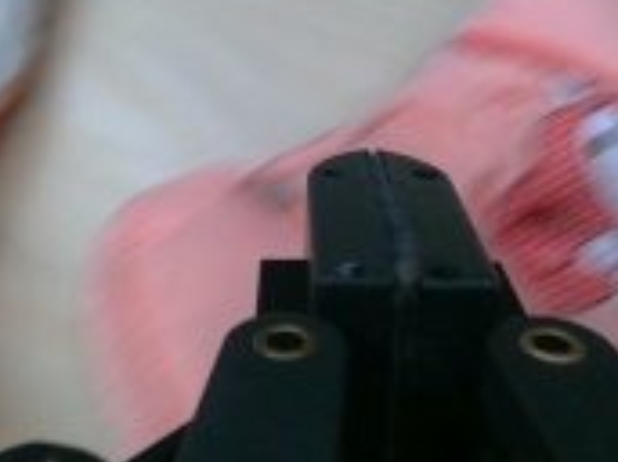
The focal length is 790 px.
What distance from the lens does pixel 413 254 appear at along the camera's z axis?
82mm

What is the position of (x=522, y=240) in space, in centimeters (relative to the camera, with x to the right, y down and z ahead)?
(3.8, 0.1, 14.3)

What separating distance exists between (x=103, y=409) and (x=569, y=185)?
0.358ft

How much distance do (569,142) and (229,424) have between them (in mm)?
108

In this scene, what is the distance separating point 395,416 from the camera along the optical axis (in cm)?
8.0

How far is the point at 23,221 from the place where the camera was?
0.20m

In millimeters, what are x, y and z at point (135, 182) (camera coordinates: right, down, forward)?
(-45, -13, 202)

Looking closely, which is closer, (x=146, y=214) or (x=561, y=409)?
(x=561, y=409)

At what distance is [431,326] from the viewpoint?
78 mm

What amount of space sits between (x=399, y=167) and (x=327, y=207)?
0.02 meters

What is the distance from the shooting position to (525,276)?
14.1 cm

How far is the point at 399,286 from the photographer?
7.7cm

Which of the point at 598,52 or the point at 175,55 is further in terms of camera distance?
the point at 175,55

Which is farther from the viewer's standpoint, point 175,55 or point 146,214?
point 175,55

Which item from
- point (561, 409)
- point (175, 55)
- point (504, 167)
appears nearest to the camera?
point (561, 409)

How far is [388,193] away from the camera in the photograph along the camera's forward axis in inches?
3.74

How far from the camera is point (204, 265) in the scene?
13.5 centimetres

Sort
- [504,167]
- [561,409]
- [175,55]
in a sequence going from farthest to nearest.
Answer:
[175,55] → [504,167] → [561,409]

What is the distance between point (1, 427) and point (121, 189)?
0.06 metres

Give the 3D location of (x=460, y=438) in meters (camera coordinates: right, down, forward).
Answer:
(0.015, 0.020, 0.080)

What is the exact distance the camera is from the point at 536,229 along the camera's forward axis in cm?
14.4

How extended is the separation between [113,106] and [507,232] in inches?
4.70

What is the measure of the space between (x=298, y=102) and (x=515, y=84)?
0.07 metres
